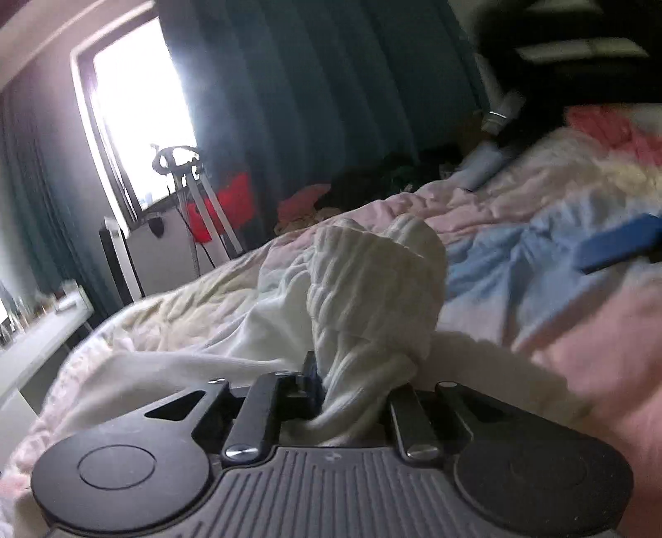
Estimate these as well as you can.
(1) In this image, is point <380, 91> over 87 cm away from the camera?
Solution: Yes
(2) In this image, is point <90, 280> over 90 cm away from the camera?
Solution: Yes
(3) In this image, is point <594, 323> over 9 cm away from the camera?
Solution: Yes
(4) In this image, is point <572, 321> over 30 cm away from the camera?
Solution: No
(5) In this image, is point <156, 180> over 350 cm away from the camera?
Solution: No
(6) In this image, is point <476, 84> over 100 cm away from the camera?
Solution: Yes
